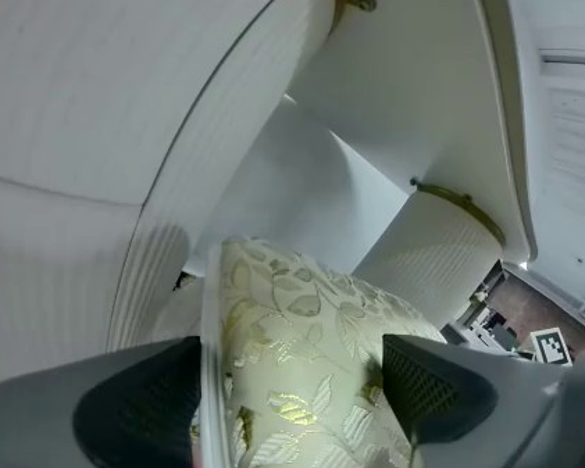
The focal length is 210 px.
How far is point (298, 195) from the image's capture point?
0.733m

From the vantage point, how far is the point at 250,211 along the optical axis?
0.708m

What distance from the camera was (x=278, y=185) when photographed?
2.302 feet

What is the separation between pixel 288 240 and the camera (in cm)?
78.6

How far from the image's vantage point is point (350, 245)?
0.865m

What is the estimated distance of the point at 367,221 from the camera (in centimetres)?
84.3

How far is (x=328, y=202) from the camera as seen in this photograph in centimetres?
77.4

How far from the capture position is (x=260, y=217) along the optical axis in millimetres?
724

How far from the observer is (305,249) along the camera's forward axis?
2.679 ft
